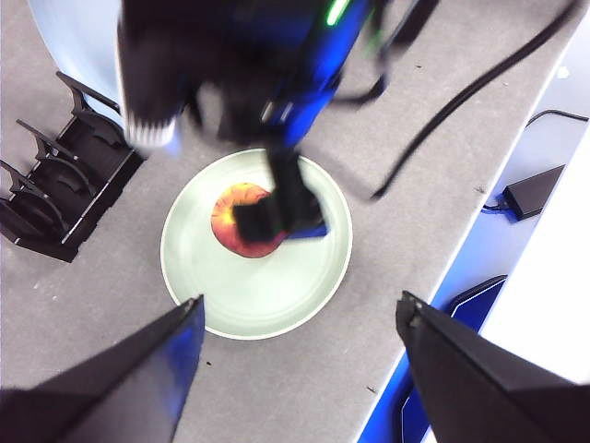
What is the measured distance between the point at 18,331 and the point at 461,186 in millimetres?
499

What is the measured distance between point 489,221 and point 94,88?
3.272 feet

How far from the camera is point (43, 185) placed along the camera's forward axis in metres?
0.505

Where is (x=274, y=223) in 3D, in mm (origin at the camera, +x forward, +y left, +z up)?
(324, 21, -1)

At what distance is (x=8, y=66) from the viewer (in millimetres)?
598

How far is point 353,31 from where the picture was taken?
0.193 meters

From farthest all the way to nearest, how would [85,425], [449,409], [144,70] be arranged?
[144,70]
[449,409]
[85,425]

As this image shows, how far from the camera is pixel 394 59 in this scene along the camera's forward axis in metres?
0.478

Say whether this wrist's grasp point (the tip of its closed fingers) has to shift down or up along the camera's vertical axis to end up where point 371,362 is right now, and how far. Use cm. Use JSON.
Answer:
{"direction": "down", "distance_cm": 10.2}

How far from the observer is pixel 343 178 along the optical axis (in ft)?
1.460

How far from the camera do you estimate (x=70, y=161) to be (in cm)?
49.7

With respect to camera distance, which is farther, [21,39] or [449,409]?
[21,39]

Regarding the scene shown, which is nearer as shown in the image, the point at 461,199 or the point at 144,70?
the point at 144,70

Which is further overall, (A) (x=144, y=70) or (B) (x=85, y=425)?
(A) (x=144, y=70)

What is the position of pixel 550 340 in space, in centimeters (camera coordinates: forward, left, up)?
(38.3, -22.6, -10.7)

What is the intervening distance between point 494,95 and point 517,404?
1.433 feet

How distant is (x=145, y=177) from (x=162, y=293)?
14.2 cm

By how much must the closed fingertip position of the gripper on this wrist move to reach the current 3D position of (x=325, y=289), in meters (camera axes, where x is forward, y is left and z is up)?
(0.269, -0.023, -0.038)

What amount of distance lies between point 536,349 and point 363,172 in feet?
0.763

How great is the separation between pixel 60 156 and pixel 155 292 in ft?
0.693

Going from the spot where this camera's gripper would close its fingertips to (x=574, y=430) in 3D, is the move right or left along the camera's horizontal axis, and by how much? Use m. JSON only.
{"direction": "right", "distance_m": 0.039}

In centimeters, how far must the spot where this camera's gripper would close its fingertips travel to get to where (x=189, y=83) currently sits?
12.9

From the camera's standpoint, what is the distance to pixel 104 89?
478 mm

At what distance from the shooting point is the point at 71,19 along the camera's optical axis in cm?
45.6

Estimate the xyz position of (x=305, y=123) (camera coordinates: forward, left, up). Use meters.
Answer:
(0.242, -0.002, 0.057)

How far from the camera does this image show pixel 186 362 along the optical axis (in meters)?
0.113

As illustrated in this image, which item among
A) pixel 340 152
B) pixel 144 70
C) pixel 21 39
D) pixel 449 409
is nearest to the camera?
pixel 449 409
